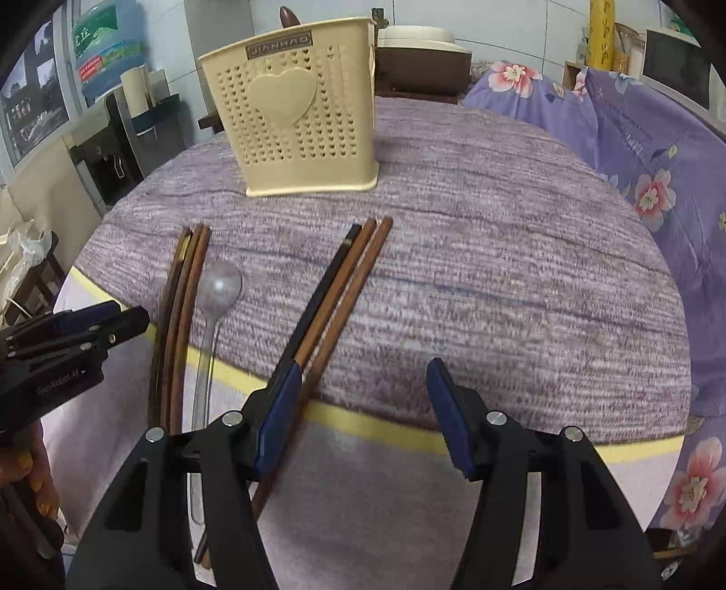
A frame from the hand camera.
[INFO] farther-by the surface at (240, 179) vs the translucent spoon at (218, 290): 0.118 m
[INFO] the cream perforated utensil holder at (295, 122) depth (from camera): 0.191 m
[INFO] the surface at (415, 364) camera range: 0.136 m
[INFO] point-to-point distance the surface at (302, 400)–the cream perforated utensil holder at (295, 122): 0.203 m
